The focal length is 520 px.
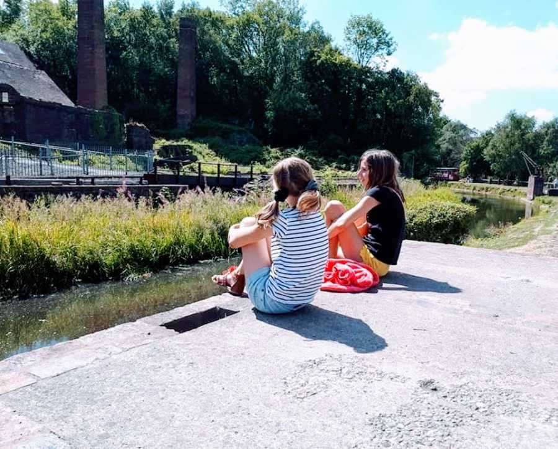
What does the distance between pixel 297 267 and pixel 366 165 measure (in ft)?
6.02

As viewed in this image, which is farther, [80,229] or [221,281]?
[80,229]

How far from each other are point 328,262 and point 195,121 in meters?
42.1

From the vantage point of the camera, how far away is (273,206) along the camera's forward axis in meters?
3.83

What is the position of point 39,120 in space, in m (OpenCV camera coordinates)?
(-13.25, -5.77, 28.58)

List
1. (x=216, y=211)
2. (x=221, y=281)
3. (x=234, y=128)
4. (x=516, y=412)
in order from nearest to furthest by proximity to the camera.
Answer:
1. (x=516, y=412)
2. (x=221, y=281)
3. (x=216, y=211)
4. (x=234, y=128)

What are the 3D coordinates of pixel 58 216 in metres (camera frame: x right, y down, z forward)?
(-3.86, -0.15, 9.05)

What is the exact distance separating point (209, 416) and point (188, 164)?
2894cm

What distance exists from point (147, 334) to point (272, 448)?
179cm

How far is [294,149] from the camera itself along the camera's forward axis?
1763 inches

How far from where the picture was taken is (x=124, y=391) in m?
2.78

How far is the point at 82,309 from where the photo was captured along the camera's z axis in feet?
21.4

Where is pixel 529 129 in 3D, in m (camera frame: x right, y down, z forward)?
(26.95, -10.18, 55.69)

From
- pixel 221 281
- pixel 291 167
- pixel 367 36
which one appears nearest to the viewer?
pixel 291 167

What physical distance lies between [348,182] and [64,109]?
1858 centimetres

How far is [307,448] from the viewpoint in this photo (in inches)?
89.4

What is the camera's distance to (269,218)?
3.84 m

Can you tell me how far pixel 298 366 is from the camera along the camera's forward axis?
10.3 ft

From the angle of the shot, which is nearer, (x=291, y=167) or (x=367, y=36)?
(x=291, y=167)

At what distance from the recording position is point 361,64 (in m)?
54.3

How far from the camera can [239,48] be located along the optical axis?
53.6m

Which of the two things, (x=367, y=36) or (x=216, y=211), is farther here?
(x=367, y=36)

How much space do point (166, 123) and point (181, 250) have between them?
38.3 metres
